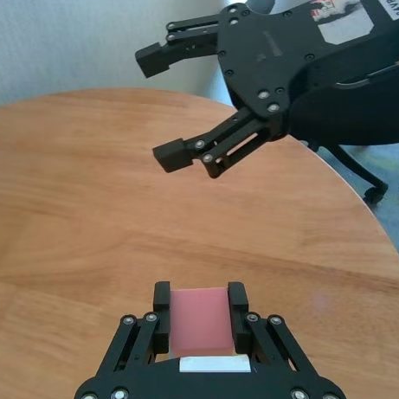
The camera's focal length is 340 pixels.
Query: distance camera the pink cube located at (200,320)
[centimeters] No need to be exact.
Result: 16
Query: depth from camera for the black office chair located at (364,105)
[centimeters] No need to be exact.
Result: 99
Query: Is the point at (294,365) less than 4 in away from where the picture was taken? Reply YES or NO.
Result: NO
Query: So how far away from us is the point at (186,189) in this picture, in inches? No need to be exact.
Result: 14
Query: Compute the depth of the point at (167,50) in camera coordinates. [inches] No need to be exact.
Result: 9
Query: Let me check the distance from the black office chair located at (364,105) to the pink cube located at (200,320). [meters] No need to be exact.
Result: 1.01
